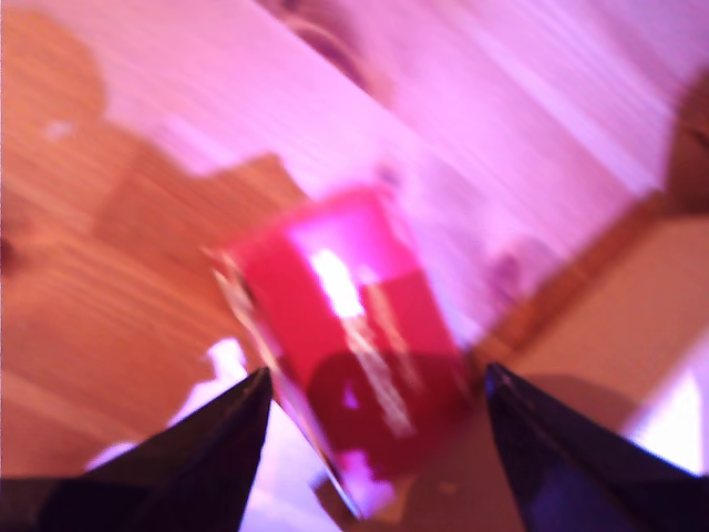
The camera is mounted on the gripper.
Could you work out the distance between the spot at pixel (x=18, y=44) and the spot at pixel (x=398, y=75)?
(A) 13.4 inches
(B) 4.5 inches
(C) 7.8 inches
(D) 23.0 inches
(B) 4.5 inches
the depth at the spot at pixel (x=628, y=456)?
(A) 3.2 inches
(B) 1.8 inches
(A) 3.2 inches
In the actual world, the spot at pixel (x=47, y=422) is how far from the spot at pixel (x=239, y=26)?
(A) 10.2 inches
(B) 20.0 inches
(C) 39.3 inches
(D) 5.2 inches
(D) 5.2 inches
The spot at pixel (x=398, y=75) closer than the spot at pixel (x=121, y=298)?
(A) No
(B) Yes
(A) No
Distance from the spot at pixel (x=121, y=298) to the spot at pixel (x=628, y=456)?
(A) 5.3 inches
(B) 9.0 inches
(A) 5.3 inches
